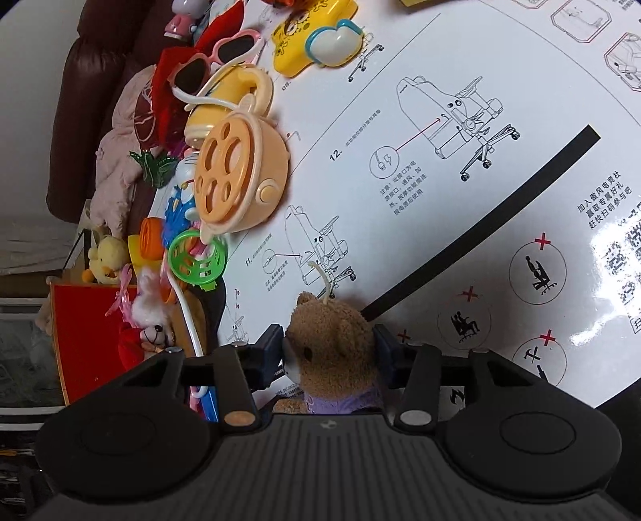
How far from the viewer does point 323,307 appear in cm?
13.2

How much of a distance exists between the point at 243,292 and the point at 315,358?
16.8 cm

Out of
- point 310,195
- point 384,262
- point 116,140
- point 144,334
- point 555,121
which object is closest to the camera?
point 555,121

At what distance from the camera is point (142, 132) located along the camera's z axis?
31.7cm

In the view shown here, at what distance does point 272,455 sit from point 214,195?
0.231 m

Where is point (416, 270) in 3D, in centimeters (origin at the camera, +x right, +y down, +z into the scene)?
(4.8, 0.6, 15.9)

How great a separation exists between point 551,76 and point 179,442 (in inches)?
7.97

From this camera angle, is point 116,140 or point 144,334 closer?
point 144,334

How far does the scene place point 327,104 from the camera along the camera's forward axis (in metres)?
0.204

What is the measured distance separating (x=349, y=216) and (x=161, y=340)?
0.941 ft

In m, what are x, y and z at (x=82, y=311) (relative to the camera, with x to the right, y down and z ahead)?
(-0.383, 0.081, 0.349)

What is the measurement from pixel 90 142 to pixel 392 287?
4.047ft

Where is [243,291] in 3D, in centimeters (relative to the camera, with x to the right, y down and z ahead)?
(-7.9, 3.0, 27.5)

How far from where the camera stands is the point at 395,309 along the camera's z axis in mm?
168

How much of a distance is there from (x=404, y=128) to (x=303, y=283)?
128 millimetres

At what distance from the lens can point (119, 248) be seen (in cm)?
66.9

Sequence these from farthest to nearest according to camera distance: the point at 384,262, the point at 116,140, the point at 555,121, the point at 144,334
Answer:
the point at 116,140 > the point at 144,334 > the point at 384,262 > the point at 555,121

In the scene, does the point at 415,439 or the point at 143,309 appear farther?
the point at 143,309

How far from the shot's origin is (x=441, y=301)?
15.0 centimetres

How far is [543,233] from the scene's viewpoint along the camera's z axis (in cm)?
11.3

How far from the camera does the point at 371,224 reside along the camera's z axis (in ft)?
0.589

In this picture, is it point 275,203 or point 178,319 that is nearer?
point 275,203

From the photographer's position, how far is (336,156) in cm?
19.9
